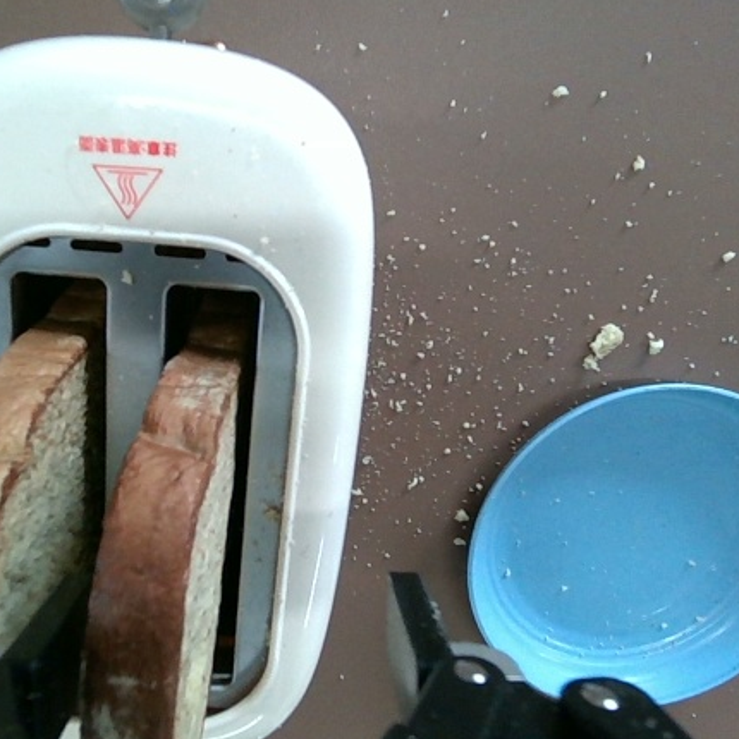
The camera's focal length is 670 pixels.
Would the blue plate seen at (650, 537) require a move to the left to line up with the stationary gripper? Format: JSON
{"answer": true}
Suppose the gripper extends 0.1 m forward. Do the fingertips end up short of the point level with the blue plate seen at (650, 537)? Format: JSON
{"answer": true}
